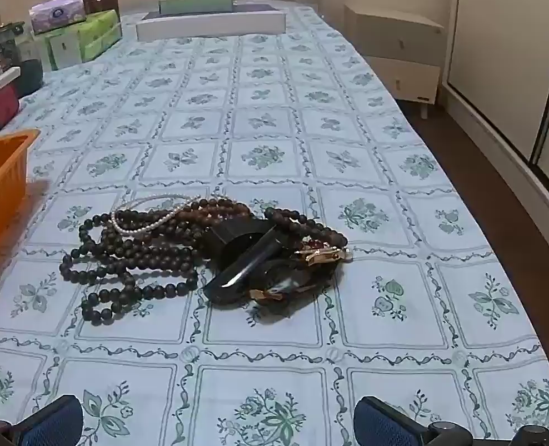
The camera is separated from pixel (254, 11) by 962mm.
The camera's distance to pixel (151, 440) comes out to 195mm.
Pixel (489, 216) lies at roughly 1313mm from the camera.
As for pixel (229, 334) and pixel (485, 279), the farther away is pixel (485, 279).
The camera's distance to pixel (390, 219) comes out to 369mm.
